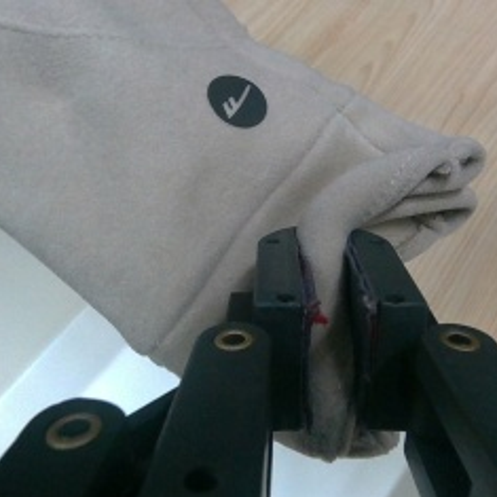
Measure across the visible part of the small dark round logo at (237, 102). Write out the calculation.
Actual span ~ 1.6 cm
Edge pixels: (210, 102), (265, 102)
Span in pixels = 265 - 210 = 55 px
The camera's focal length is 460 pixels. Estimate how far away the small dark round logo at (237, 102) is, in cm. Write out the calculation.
Distance = focal length * actual span / span in pixels = 460 * 1.6 / 55 = 13.4 cm
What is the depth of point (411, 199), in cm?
11.8
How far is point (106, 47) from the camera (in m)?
0.128
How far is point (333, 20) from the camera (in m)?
0.480
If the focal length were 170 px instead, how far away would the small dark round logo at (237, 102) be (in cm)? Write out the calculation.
Distance = focal length * actual span / span in pixels = 170 * 1.6 / 55 = 4.9 cm
